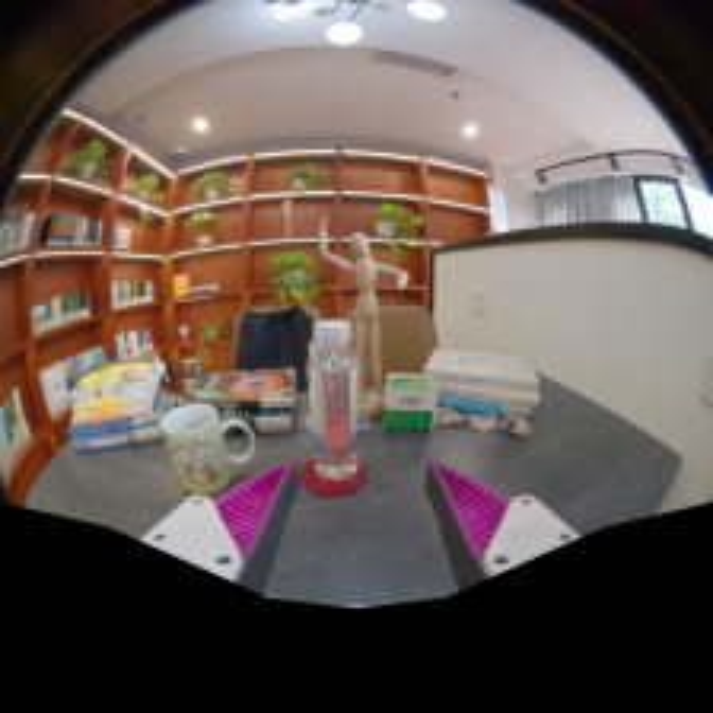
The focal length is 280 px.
(1) If a person has spotted the white bottle near <332, 361>, is looking leftward in the picture the right advice for finding the cream mug near <195, 431>?
Solution: yes
(2) To make the cream mug near <195, 431> bump the white bottle near <332, 361> by a sideways shove, should the shove go rightward or leftward, as the camera sees it?
Solution: rightward
